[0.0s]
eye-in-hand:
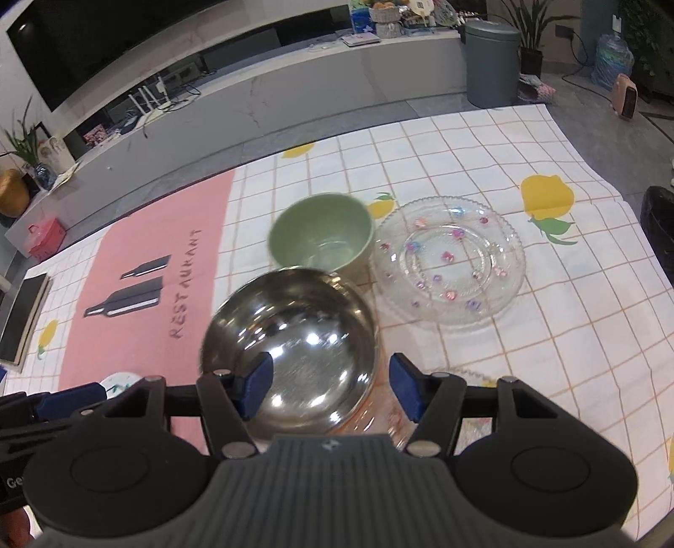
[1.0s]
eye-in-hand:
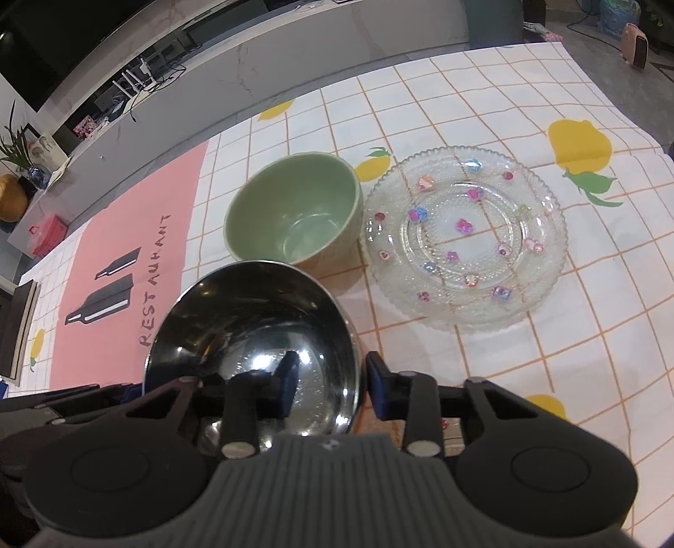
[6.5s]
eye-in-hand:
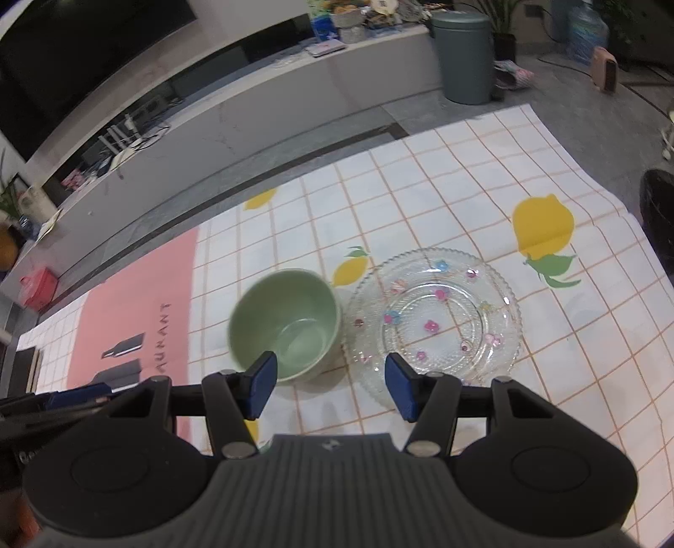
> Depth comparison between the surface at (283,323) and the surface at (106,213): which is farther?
The surface at (106,213)
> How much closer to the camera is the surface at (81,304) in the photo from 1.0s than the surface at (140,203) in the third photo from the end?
1012 millimetres
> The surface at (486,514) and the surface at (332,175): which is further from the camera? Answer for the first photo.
The surface at (332,175)
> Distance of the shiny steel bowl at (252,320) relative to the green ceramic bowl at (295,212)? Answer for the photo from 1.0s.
Roughly 106 millimetres
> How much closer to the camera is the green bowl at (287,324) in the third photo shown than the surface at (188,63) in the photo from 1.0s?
798 millimetres
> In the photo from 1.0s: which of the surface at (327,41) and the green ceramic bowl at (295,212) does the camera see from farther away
The surface at (327,41)
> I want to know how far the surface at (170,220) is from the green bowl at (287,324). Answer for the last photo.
Roughly 1256 millimetres
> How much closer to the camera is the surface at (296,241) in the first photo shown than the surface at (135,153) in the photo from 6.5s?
839 millimetres
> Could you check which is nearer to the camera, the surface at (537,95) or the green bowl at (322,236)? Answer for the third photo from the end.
The green bowl at (322,236)
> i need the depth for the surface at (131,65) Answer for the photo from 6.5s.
Roughly 1002 millimetres
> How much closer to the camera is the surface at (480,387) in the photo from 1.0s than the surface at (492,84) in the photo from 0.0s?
954 millimetres
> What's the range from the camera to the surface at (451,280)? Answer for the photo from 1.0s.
Roughly 202 millimetres
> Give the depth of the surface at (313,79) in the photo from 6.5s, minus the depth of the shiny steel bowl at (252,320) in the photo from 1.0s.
951 millimetres
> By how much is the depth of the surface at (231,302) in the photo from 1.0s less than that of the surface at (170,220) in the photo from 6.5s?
1117 millimetres
